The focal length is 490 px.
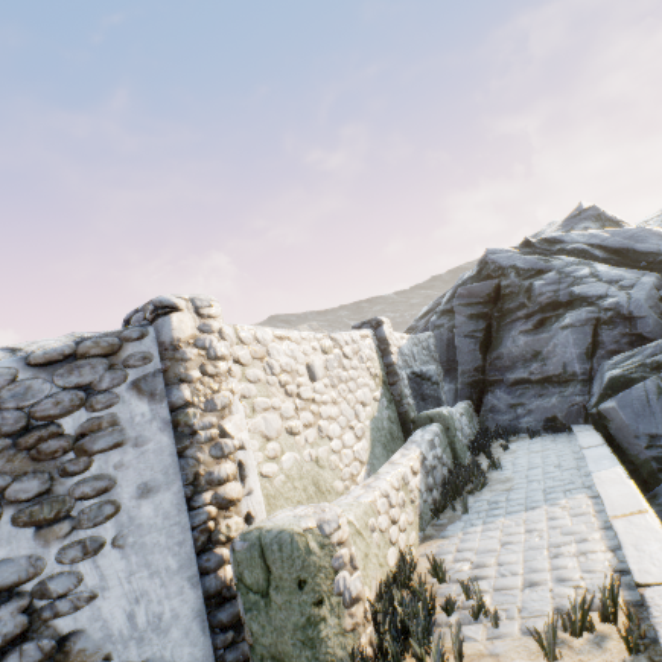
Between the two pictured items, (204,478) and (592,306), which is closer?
(204,478)

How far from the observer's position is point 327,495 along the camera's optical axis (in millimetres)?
6215

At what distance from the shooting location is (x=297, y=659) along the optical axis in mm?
3513

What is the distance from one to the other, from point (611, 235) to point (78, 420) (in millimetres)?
12786

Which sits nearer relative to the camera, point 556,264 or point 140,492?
point 140,492

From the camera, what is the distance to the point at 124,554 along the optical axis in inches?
159

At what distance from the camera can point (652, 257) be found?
11.0m

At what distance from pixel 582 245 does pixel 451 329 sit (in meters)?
4.37

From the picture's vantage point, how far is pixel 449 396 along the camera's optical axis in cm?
1422

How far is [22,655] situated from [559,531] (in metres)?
4.83

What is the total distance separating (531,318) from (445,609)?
8.58m

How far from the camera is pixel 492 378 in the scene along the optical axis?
498 inches

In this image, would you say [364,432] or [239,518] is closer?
[239,518]

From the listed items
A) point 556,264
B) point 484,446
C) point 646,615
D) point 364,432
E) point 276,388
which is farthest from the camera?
point 556,264

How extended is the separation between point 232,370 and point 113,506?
1410 mm

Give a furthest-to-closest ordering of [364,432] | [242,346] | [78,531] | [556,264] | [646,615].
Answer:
[556,264] > [364,432] > [242,346] > [78,531] > [646,615]

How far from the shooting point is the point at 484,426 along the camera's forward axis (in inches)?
496

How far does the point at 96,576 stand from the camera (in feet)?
13.1

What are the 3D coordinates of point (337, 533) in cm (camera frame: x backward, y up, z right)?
(-388, -151, 6)

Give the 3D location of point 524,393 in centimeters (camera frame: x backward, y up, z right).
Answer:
(-1149, -142, 455)

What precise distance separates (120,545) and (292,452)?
210 centimetres

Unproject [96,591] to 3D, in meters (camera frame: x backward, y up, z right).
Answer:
(-3.98, -1.93, -1.75)

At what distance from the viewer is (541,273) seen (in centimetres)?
1191
